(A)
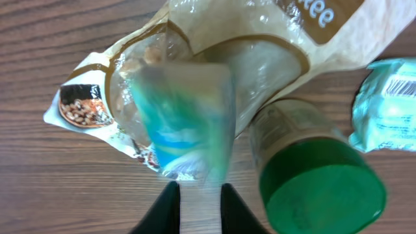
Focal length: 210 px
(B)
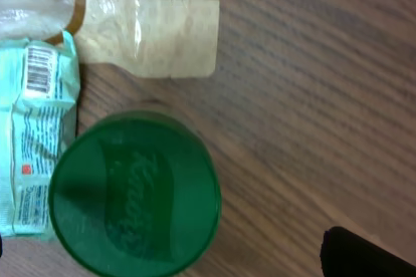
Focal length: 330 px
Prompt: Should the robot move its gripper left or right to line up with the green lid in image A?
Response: right

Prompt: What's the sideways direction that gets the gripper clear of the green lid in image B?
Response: right

